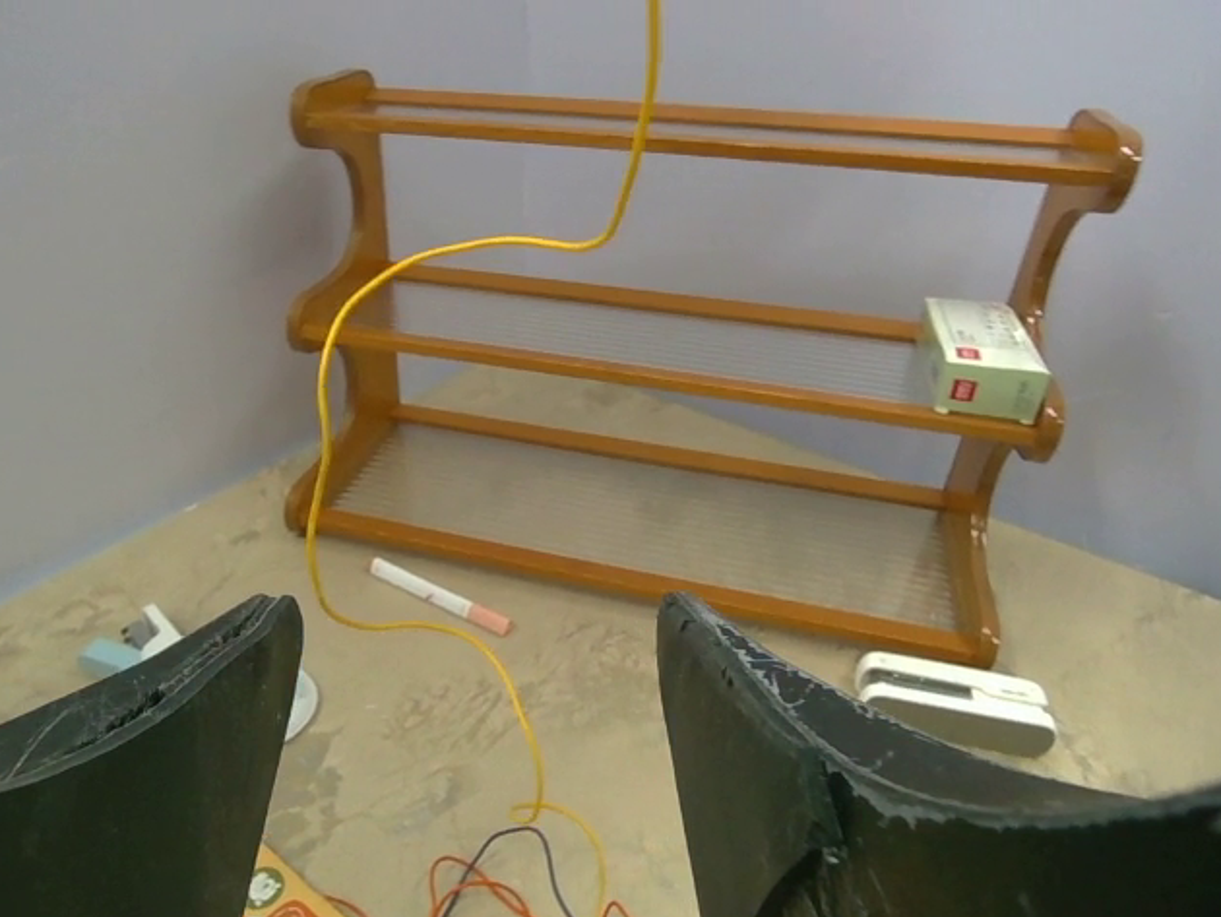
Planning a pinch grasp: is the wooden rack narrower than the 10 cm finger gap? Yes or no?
no

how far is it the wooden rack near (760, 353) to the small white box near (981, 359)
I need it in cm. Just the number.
16.2

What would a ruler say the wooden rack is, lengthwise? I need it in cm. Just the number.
49.5

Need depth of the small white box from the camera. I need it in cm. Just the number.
47.6

